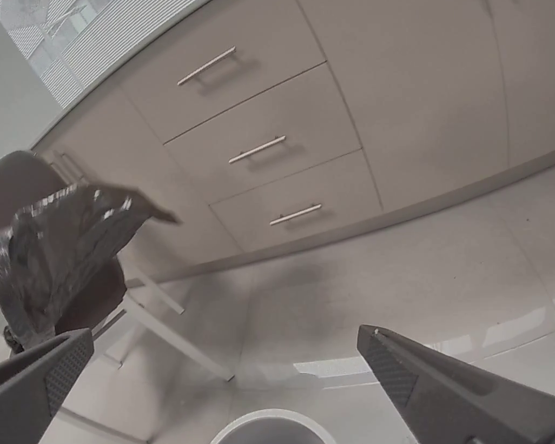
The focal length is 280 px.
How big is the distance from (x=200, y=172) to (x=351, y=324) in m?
0.56

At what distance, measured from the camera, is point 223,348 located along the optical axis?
819 mm

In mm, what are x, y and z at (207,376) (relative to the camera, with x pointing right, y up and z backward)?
(-188, -459, -760)

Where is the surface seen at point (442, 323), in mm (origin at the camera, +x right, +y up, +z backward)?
(387, -237, -609)

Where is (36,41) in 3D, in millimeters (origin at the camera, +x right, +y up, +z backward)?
(-1118, 853, -843)

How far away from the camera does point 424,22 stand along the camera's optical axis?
17.75 inches

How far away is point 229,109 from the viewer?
0.60 m

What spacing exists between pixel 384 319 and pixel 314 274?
10.54 inches

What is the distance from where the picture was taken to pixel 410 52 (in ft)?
1.62

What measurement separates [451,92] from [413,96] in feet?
0.30

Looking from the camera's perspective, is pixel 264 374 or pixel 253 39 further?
pixel 264 374

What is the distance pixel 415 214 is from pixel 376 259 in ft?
0.62

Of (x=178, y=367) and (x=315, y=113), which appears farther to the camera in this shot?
(x=178, y=367)

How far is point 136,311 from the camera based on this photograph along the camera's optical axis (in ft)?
1.67

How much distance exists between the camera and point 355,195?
0.74m

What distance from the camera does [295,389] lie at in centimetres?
64.6

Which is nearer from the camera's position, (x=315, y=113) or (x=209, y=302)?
(x=315, y=113)

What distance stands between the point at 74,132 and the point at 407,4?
34.68 inches

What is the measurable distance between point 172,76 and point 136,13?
627mm

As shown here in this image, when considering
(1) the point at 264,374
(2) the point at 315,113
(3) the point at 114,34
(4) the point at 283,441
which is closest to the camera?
(4) the point at 283,441

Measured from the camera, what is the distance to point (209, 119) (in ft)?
2.01

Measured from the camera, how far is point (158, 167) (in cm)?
71.2

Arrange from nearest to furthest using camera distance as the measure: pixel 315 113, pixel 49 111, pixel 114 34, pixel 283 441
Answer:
pixel 283 441, pixel 315 113, pixel 114 34, pixel 49 111
